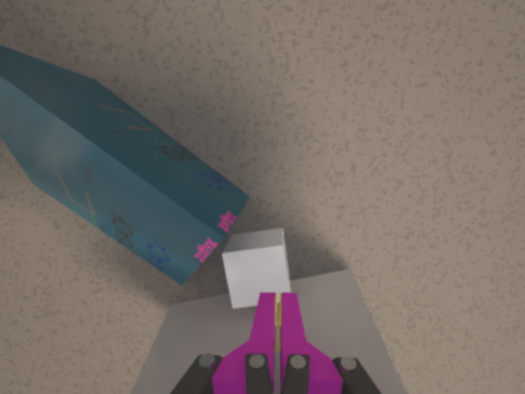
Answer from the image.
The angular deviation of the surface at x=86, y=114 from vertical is 0°.
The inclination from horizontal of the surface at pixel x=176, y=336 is 79°.
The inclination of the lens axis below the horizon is 79°.
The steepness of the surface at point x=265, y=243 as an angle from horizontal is 89°.
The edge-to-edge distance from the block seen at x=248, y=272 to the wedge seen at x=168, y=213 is 0.2 in.
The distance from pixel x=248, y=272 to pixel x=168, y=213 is 2.3 in.
